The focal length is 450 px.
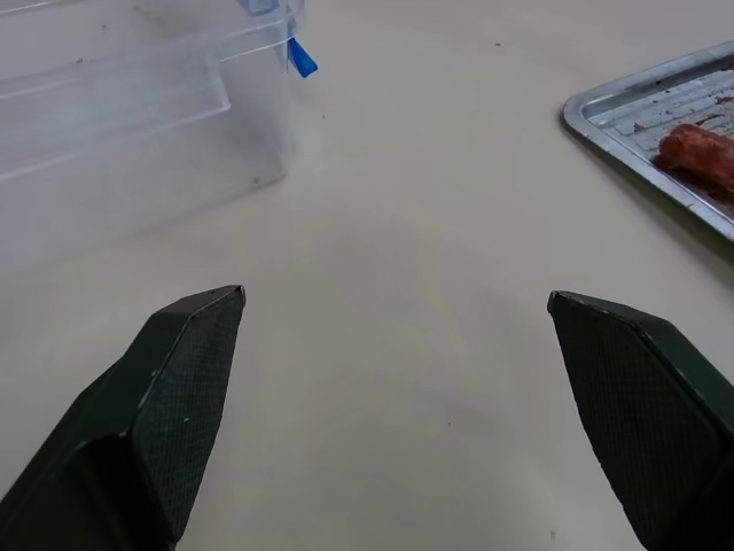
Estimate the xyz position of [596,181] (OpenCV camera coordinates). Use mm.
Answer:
(89, -38, 175)

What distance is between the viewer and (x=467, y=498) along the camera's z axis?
100 millimetres

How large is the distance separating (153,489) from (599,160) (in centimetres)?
19.2

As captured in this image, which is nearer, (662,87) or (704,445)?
(704,445)

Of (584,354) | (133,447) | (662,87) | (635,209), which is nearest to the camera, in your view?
(133,447)

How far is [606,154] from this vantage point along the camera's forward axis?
7.22 inches

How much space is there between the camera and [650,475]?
6.7 centimetres

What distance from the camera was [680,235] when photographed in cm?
15.9

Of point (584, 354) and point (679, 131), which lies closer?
point (584, 354)

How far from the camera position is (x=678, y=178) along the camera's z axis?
17.4cm

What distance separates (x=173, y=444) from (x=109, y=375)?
0.044ft

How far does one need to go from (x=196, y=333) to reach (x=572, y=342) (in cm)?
7.2

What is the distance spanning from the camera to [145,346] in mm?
66

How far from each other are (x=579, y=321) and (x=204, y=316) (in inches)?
2.79

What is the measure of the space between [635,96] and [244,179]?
18.3 centimetres

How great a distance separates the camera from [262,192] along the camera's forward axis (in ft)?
0.568

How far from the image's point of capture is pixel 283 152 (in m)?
0.179

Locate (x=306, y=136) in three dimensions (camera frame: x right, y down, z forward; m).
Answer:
(-0.025, -0.061, 0.192)

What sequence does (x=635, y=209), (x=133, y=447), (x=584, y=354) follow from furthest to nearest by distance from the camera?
1. (x=635, y=209)
2. (x=584, y=354)
3. (x=133, y=447)

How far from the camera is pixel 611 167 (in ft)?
0.598

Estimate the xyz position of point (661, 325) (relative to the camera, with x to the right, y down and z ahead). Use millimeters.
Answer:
(47, 7, 72)

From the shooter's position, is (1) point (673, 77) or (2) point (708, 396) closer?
(2) point (708, 396)

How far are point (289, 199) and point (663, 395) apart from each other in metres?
0.136
